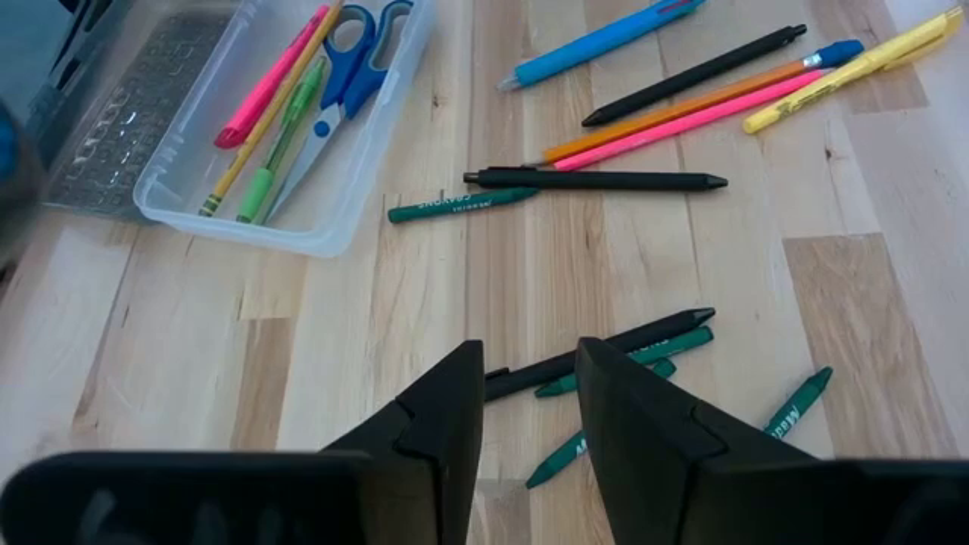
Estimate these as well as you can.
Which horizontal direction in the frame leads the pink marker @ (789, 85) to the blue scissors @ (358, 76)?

Left

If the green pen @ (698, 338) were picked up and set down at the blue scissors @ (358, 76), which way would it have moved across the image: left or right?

Left

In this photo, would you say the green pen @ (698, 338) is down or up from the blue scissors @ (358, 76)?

Down

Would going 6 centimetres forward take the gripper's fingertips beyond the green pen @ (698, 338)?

Nope

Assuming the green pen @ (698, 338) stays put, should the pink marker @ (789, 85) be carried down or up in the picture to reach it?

Down

